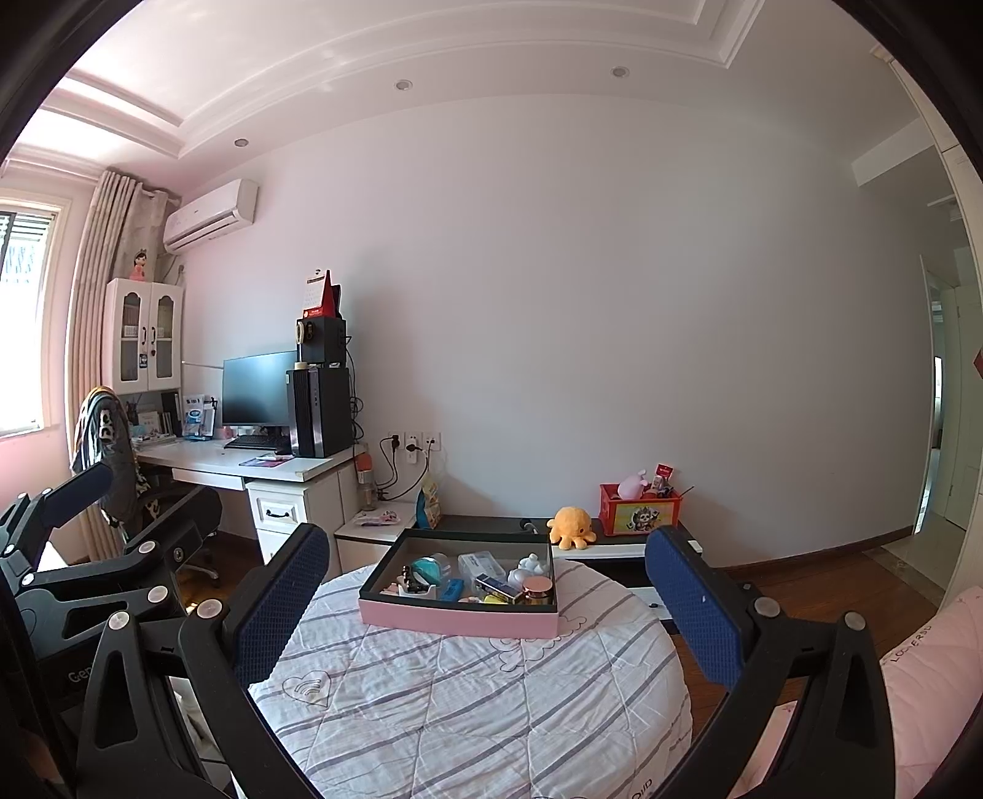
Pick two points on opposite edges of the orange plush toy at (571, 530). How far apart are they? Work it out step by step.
Real size ≈ 15.8 cm
Edge pixels: (567, 506), (574, 546)
Apparent size = √((574 - 567)² + (546 - 506)²) = 41 px
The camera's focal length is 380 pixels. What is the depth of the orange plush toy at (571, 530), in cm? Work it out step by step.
Distance = focal length · real size / apparent size = 380 · 15.8 / 41 = 146.4 cm
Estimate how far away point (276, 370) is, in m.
1.642
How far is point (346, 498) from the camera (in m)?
1.559
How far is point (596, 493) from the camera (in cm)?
166.8
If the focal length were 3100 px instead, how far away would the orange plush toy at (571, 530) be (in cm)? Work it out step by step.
Distance = focal length · real size / apparent size = 3100 · 15.8 / 41 = 1194.6 cm
